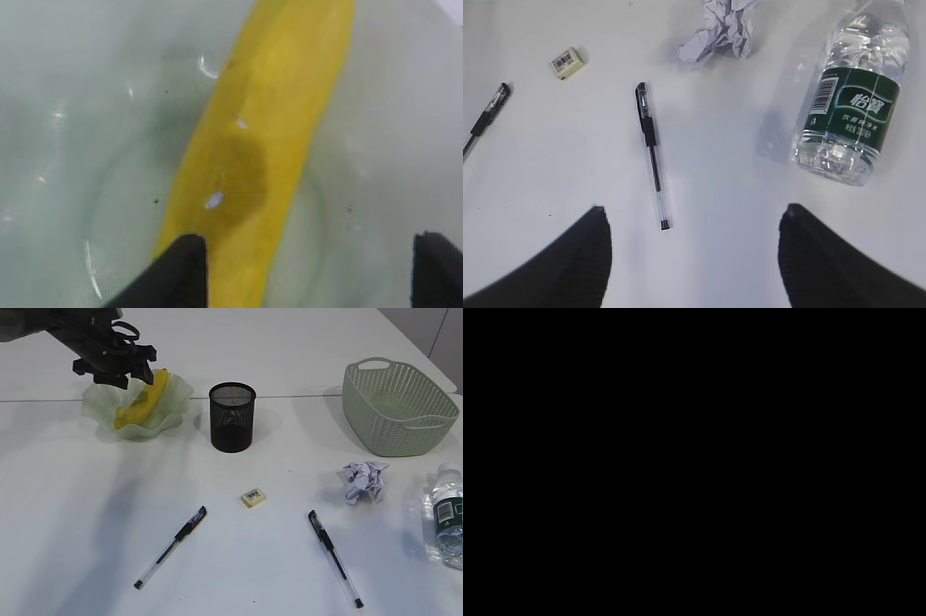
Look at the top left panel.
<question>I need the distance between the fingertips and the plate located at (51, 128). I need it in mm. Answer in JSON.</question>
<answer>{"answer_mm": 116}</answer>
